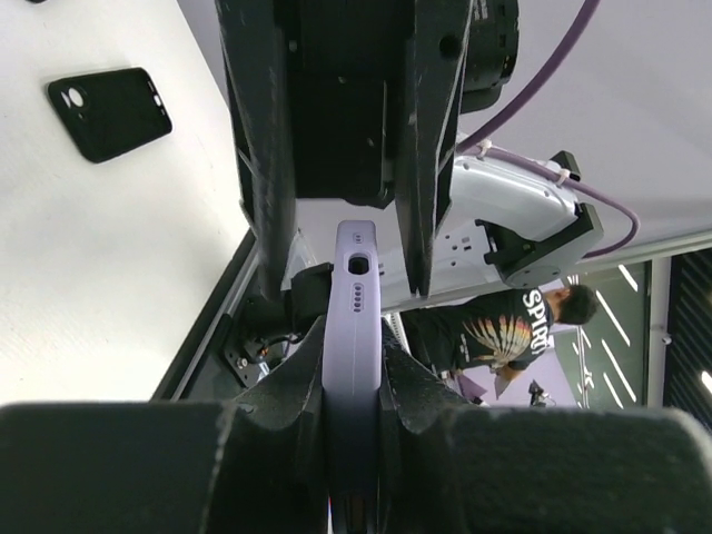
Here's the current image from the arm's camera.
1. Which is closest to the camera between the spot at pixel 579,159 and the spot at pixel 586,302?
the spot at pixel 579,159
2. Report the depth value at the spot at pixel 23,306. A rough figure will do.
31 centimetres
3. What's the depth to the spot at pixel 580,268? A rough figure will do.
86 centimetres
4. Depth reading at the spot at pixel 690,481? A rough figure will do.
3 centimetres
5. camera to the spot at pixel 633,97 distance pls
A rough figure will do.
67 centimetres
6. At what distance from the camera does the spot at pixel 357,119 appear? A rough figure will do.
17 centimetres
